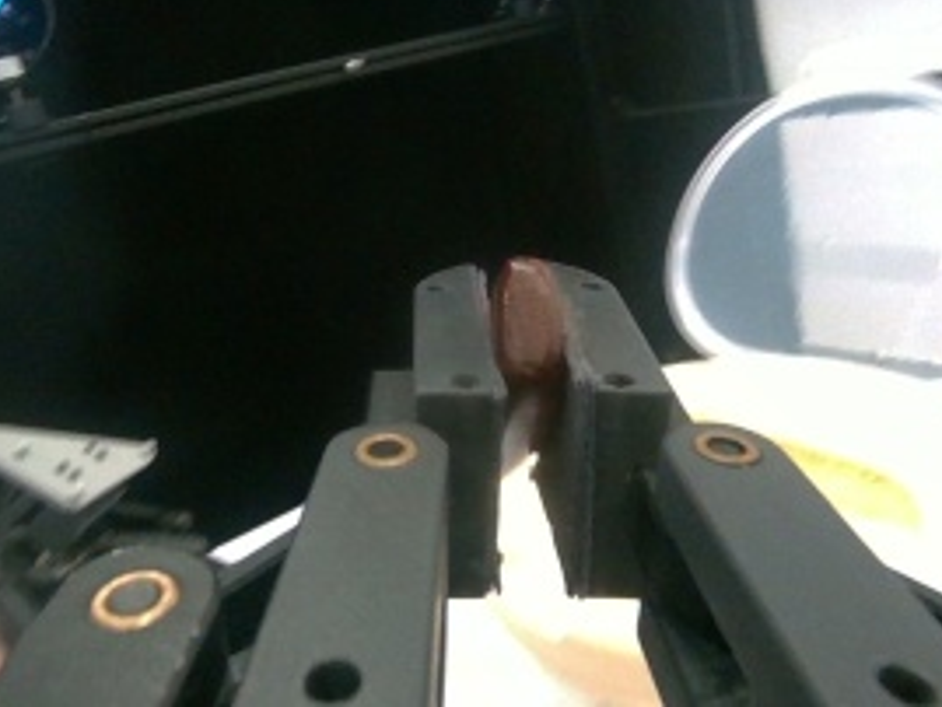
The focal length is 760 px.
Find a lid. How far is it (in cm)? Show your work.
Position in the image: (866, 243)
Opposite edges: (849, 359), (891, 82)
Span in the image = √((891 - 849)² + (359 - 82)²) = 280 px
True span ≈ 11.3 cm
Distance = focal length × true span / span in the image = 760 × 11.3 / 280 = 30.7 cm
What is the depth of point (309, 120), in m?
1.28
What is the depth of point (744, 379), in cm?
35.1
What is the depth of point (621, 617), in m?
0.23
